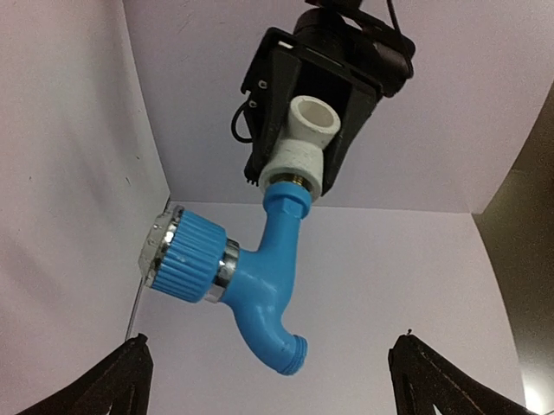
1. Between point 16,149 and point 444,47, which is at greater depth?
point 444,47
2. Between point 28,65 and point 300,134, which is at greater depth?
point 28,65
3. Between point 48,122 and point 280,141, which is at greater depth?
point 48,122
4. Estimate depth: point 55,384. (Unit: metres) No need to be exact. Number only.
0.28
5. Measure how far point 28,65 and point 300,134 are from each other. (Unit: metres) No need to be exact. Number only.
0.33
